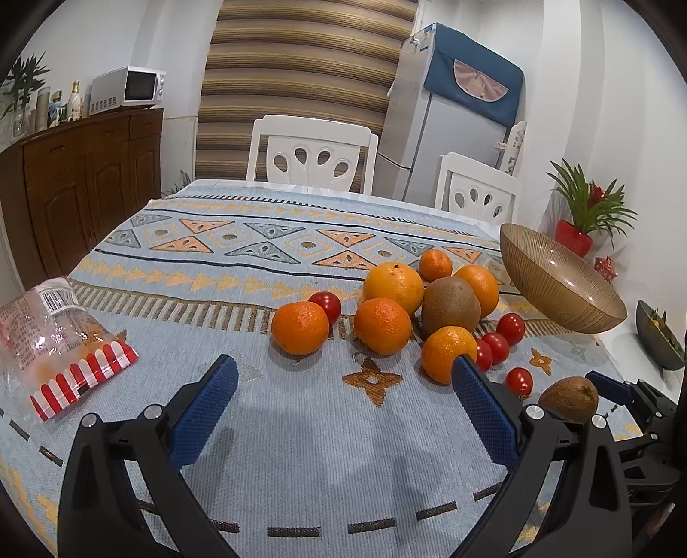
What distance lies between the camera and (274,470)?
11.5cm

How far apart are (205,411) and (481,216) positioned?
931mm

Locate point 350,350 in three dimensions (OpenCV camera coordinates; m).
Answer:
(0.005, 0.053, 0.203)

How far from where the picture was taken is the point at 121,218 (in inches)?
41.86

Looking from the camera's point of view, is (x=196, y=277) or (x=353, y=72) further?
(x=353, y=72)

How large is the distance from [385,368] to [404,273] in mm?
83

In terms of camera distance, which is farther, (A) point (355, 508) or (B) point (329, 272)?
(B) point (329, 272)

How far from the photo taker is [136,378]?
13.0 centimetres

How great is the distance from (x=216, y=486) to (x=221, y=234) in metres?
0.285

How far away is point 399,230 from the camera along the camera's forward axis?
421 mm

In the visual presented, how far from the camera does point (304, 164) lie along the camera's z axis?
70.5 cm

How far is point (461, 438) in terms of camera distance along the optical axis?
0.487 ft

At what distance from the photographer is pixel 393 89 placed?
1318 millimetres

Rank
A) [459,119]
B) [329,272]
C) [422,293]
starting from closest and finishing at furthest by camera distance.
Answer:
1. [422,293]
2. [329,272]
3. [459,119]

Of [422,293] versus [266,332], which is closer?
[266,332]

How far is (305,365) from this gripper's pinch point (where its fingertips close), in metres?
0.063

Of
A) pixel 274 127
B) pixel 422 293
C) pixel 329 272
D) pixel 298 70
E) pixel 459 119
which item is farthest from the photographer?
pixel 298 70

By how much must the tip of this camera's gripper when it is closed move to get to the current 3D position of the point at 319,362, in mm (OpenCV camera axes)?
(-18, 23, 57)

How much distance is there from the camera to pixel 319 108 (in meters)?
1.495

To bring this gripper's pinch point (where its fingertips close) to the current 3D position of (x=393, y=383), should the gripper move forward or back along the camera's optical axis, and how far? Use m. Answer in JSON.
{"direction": "forward", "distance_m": 0.053}

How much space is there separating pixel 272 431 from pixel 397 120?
1494mm

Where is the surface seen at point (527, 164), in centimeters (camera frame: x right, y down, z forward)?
(72.5, -47.1, 79.2)

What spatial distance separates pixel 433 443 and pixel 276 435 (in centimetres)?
10.0

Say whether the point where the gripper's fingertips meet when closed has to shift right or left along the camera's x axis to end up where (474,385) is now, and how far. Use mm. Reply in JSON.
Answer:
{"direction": "right", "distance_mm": 50}

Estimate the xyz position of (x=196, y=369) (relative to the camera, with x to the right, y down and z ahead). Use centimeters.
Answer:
(-10.1, 5.9, 15.5)

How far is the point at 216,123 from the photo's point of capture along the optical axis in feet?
4.699

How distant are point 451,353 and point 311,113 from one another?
1.809 metres
